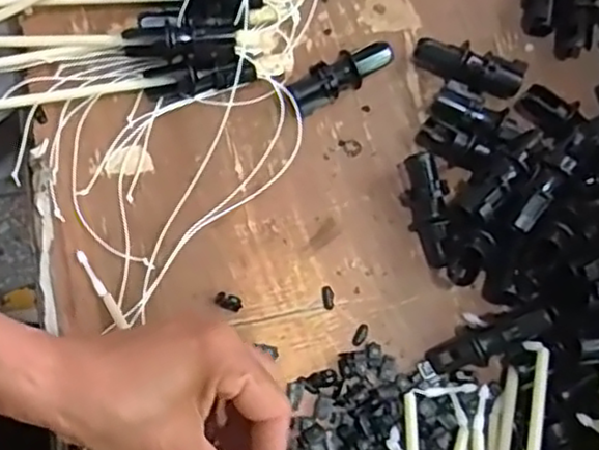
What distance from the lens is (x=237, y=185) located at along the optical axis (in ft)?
1.418

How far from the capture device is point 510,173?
418 mm

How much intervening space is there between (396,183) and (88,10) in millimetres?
221

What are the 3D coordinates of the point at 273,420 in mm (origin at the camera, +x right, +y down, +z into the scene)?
(-12, 86, 310)

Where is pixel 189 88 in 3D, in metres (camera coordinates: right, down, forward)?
(-0.068, -0.082, 0.431)

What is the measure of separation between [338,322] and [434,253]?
0.233ft

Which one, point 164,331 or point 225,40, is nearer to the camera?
point 164,331

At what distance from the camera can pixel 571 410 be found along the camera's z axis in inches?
16.05

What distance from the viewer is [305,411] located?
1.320 ft

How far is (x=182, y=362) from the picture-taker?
293mm

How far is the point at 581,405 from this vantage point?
0.406m

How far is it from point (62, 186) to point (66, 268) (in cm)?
5.1

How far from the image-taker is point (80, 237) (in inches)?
16.00

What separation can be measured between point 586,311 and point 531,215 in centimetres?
5.9

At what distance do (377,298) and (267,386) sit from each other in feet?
0.454

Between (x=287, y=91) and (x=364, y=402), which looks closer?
(x=364, y=402)

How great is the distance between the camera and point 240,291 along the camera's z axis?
41.5 cm

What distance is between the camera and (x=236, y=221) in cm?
42.6

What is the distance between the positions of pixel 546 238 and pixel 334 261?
0.385ft

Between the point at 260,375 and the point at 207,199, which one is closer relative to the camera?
the point at 260,375

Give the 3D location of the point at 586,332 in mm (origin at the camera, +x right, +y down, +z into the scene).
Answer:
(151, 58, 399)

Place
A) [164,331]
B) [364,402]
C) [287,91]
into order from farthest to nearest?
[287,91] → [364,402] → [164,331]

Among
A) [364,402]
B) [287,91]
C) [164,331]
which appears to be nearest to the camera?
[164,331]
